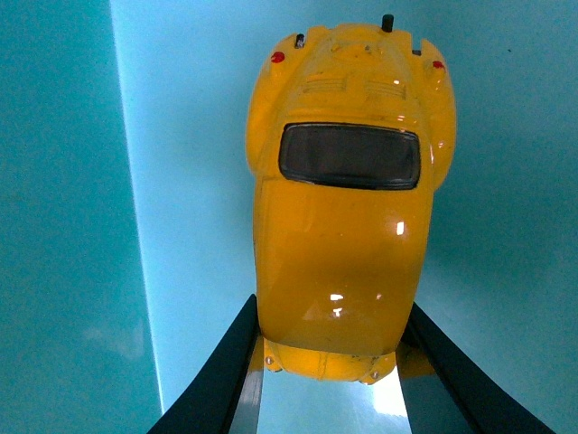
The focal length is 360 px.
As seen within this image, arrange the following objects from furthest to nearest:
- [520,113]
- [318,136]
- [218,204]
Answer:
[218,204] → [520,113] → [318,136]

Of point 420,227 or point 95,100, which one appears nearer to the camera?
point 420,227

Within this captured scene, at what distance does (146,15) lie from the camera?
151 millimetres

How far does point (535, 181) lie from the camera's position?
0.392ft

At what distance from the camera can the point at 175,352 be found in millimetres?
163

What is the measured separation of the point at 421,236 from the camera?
0.230ft

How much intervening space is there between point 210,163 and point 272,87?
74 millimetres

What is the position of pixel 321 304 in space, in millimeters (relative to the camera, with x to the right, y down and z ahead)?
(7, 17, 73)

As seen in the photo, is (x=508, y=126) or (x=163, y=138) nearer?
(x=508, y=126)

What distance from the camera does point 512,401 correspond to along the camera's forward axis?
0.06 metres

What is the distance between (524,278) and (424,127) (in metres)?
0.08

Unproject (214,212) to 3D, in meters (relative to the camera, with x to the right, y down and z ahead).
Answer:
(-0.031, -0.004, 0.150)

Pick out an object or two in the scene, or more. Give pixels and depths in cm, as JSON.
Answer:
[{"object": "yellow beetle toy", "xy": [348, 194], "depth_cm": 6.7}]

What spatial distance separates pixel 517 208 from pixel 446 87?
66 millimetres

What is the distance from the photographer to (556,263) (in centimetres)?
12.0

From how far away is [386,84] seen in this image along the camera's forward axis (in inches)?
2.77

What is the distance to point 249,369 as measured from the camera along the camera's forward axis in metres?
0.07

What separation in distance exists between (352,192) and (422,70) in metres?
0.03
